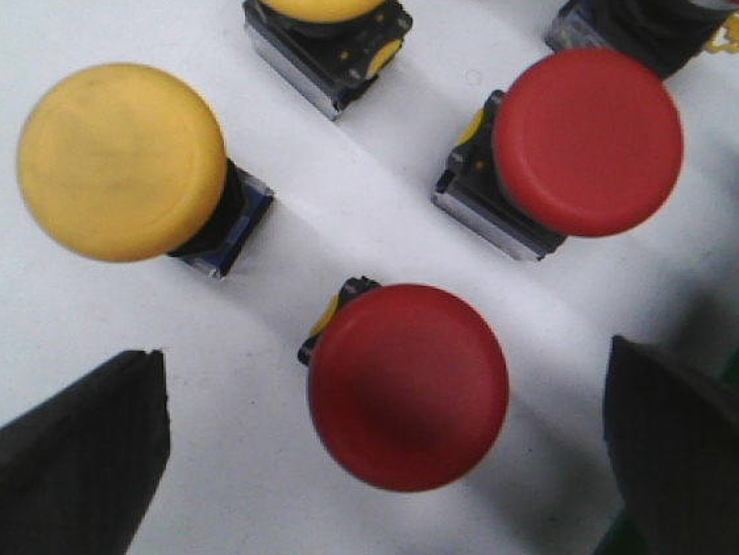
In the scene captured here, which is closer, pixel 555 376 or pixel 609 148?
pixel 609 148

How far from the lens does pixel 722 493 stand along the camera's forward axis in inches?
3.01

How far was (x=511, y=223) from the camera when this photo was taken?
166mm

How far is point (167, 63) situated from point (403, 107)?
0.239 ft

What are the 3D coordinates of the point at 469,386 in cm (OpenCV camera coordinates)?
(1.9, 2.1, 12.3)

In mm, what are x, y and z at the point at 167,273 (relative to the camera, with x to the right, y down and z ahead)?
(-60, -1, 193)

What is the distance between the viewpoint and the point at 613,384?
106 millimetres

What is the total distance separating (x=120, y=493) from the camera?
0.289 feet

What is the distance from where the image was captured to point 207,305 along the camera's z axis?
7.62 inches

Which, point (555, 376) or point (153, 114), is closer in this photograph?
point (153, 114)

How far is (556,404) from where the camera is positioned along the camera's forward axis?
198mm

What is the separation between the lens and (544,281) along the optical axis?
19.9cm

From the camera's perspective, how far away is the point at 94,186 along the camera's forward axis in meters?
0.12

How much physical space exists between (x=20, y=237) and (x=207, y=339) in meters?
0.06

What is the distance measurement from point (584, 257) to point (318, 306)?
8.4 cm

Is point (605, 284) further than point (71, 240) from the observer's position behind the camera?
Yes

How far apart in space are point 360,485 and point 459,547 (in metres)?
0.03

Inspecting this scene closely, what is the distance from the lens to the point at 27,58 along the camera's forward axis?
0.19 metres

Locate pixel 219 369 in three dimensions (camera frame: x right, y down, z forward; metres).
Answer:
(-0.044, 0.027, 0.193)

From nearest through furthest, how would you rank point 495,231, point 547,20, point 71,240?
point 71,240 → point 495,231 → point 547,20

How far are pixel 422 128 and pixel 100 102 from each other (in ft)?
0.34

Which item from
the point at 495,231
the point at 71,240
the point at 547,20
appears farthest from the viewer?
the point at 547,20

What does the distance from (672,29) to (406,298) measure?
10.3cm
